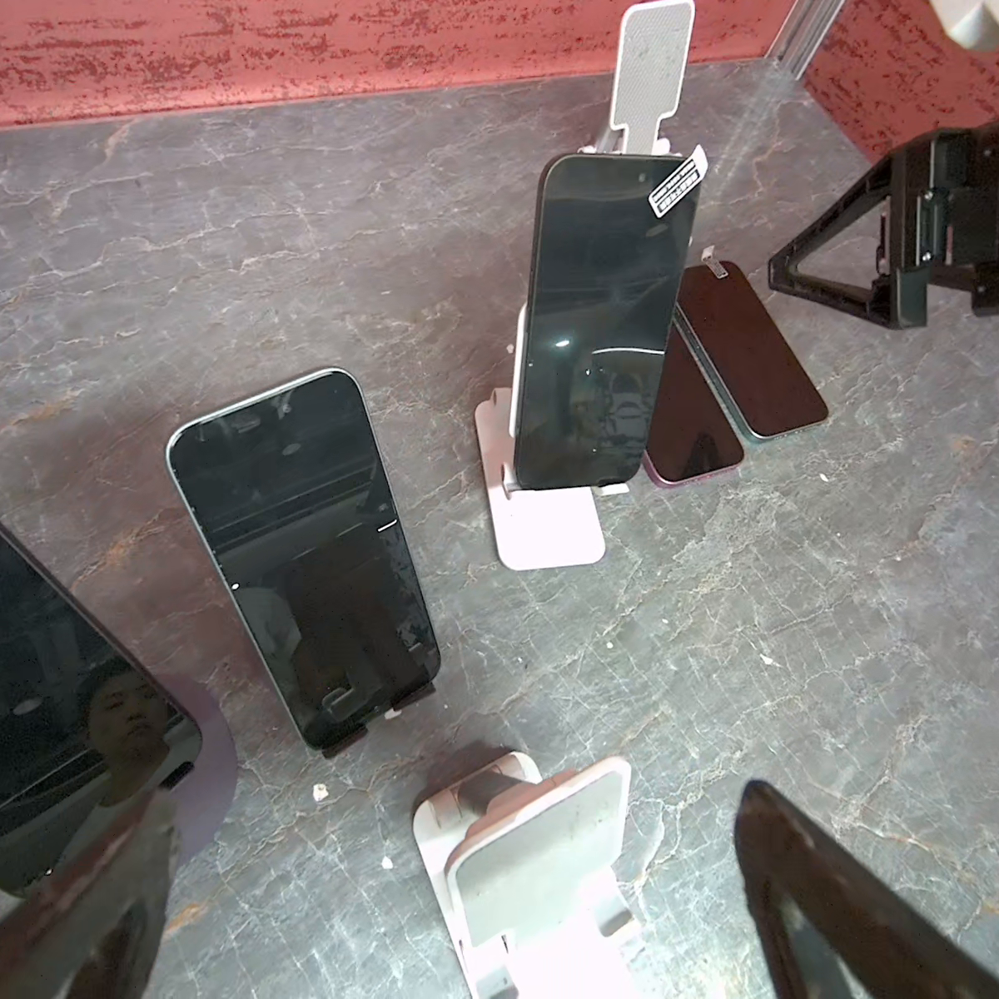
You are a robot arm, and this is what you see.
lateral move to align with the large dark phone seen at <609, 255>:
right 6.7 centimetres
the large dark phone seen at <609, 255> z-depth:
24.7 centimetres
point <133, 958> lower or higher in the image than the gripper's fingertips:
lower
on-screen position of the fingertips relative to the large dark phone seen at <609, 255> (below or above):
below
